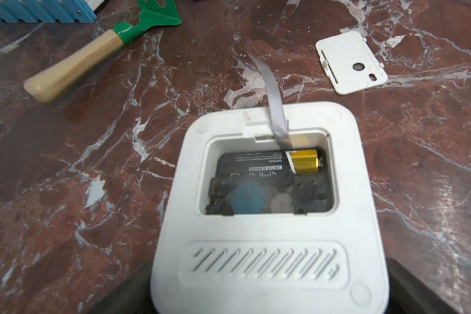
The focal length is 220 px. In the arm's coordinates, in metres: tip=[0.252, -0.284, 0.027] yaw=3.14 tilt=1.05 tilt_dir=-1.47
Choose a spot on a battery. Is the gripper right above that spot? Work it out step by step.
Battery: at (262, 165)
Going straight down, the gripper lands at: (269, 270)
Gap right in the picture ≈ -0.001 m
Gap up in the picture ≈ 0.041 m
Picture right, in the arm's axes = (cos(yaw), sin(yaw)) = (cos(3.14), sin(3.14)) = (-1.000, 0.002)
Picture up, in the arm's axes = (-sin(yaw), cos(yaw)) = (-0.002, -1.000)
Move = gap right × picture right + gap up × picture up = -0.001 × (-1.000, 0.002) + 0.041 × (-0.002, -1.000) = (0.001, -0.041) m
Target = tip + move = (0.252, -0.284) + (0.001, -0.041) = (0.253, -0.325) m
Distance to move = √(0.001² + (-0.041)²) = 0.041 m
Lined up (within 0.02 m)? 0.041 ≥ 0.02, so no
